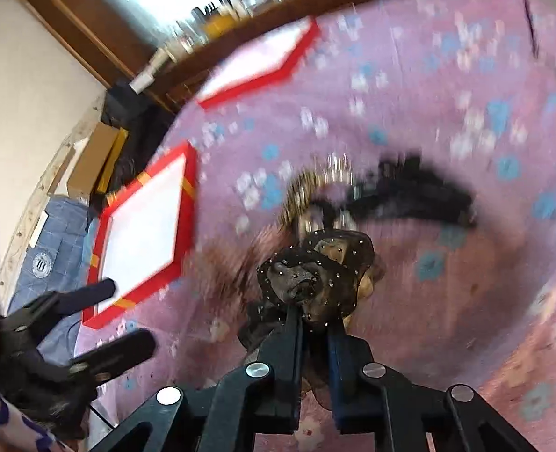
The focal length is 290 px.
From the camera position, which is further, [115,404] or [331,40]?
[331,40]

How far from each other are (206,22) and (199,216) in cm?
87.6

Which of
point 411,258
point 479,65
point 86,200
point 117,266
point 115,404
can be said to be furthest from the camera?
point 86,200

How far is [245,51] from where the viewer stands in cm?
61.9

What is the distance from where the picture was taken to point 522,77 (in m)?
0.204

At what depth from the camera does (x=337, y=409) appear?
65 millimetres

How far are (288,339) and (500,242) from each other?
16.7cm

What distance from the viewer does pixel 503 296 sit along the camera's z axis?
14.0cm

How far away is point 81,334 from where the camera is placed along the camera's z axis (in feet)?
1.443

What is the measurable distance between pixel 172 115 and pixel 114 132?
33.9 centimetres

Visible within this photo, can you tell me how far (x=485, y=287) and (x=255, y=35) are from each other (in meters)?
0.961

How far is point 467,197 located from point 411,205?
0.044 metres

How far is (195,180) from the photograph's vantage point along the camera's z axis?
17.08 inches

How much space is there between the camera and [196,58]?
94.7 cm

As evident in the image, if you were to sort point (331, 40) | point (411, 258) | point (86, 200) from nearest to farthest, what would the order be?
point (411, 258), point (331, 40), point (86, 200)

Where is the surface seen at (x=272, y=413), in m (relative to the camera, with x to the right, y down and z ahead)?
(-0.003, 0.049, 0.065)

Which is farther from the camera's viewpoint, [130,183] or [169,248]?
[130,183]

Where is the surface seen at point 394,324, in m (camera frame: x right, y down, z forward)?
(0.078, 0.068, 0.176)

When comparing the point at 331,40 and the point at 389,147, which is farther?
the point at 331,40

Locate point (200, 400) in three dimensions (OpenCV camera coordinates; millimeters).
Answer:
(-23, 49, 69)

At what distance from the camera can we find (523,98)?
19.3 centimetres

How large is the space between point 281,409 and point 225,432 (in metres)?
0.019

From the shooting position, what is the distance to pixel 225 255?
1.010 ft
